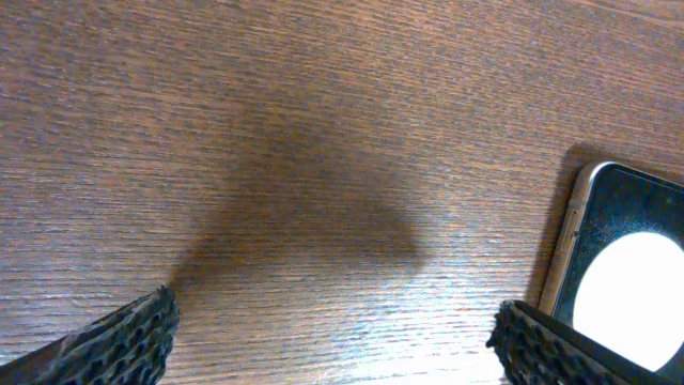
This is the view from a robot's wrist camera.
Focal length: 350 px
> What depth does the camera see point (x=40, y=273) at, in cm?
9.2 cm.
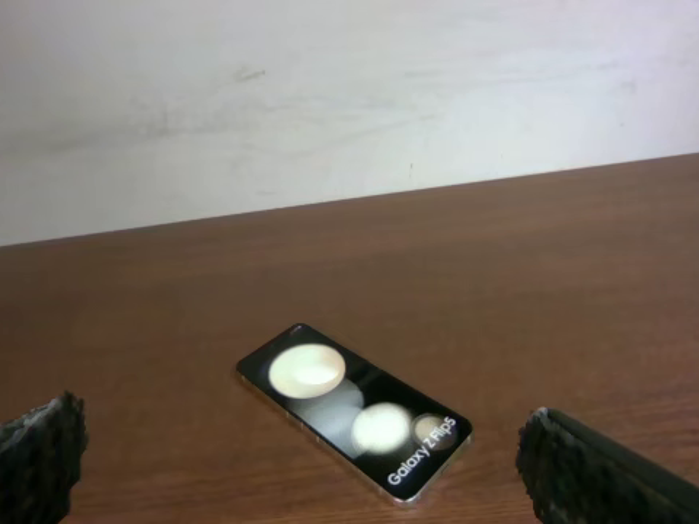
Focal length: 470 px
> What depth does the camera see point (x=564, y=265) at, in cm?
43.9 cm.
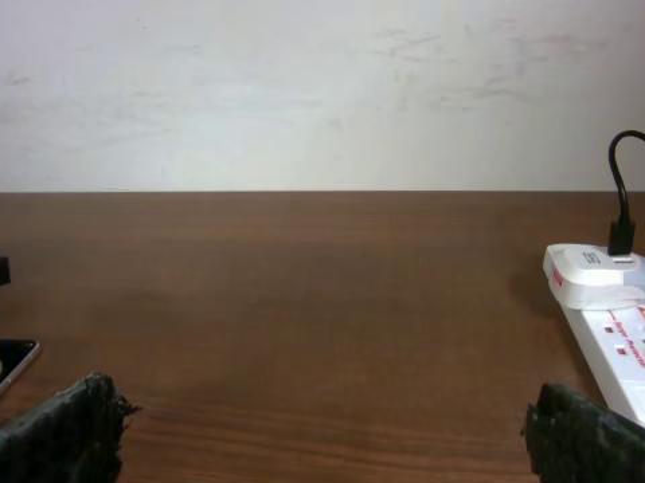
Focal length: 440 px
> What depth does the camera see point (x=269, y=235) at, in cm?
53.0 cm.
